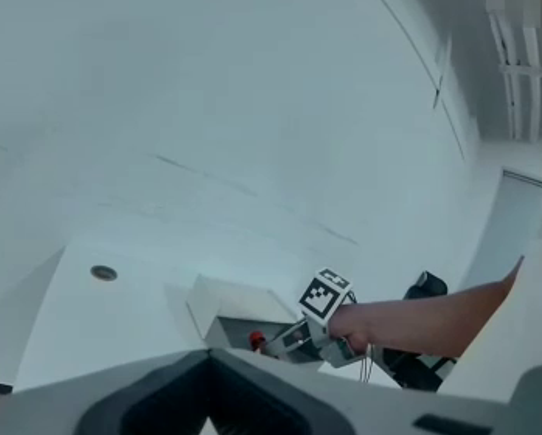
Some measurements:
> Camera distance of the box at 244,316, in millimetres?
462 millimetres or so.
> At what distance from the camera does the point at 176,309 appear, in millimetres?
I'd estimate 457 millimetres.
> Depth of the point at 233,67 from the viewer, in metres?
I'd estimate 0.588 metres.
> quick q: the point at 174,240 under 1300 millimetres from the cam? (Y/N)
Y.
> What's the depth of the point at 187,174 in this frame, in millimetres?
It's 596 millimetres away.
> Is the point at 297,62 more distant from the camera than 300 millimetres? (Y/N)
Y.
